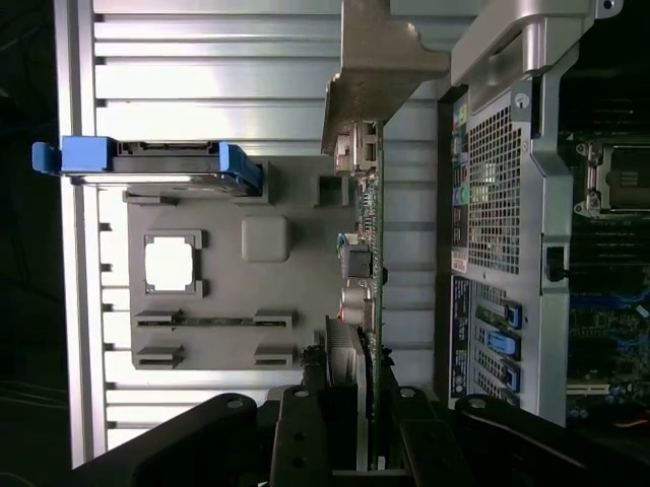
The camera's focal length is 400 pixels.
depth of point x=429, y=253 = 391 millimeters
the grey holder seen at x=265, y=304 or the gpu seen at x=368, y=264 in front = the gpu
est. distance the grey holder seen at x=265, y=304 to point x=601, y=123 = 359 millimeters
